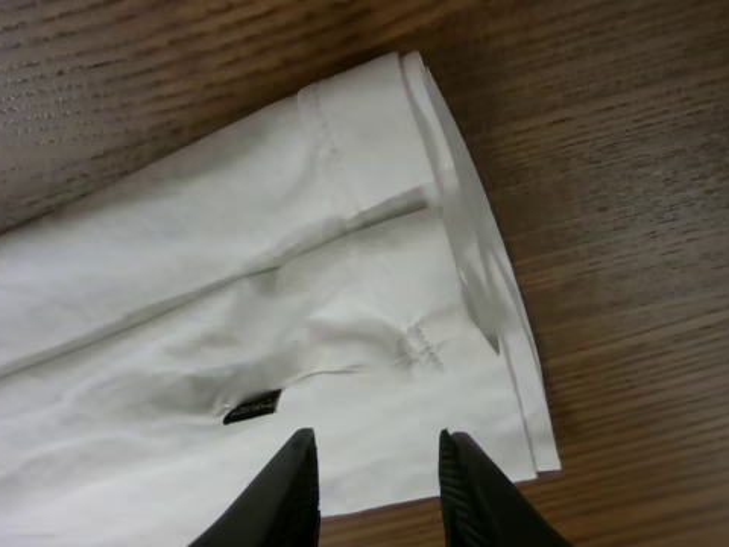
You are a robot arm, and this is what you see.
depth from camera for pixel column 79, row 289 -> 0.156 meters
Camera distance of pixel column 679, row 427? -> 0.198 meters
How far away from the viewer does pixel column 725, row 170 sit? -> 0.141 meters
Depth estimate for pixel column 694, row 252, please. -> 0.155 meters
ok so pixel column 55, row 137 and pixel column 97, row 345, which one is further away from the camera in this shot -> pixel column 97, row 345
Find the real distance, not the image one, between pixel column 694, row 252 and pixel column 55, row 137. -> 0.195 meters
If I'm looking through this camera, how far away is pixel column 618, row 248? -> 0.154 meters
